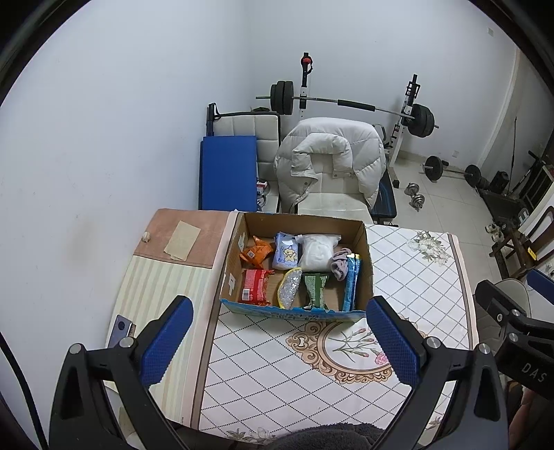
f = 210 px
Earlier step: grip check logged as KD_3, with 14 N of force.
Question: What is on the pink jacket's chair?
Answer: The jacket is white, not pink.

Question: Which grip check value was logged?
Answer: KD_3

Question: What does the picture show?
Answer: A gripper reaches toward a table with a patterned cloth and an open box of assorted packs, with chairs and barbells behind it in a white-walled room.

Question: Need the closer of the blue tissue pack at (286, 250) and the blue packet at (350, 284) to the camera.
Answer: the blue packet

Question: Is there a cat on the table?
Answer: No, there is no cat on the table.

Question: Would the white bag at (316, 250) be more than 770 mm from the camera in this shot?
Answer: no

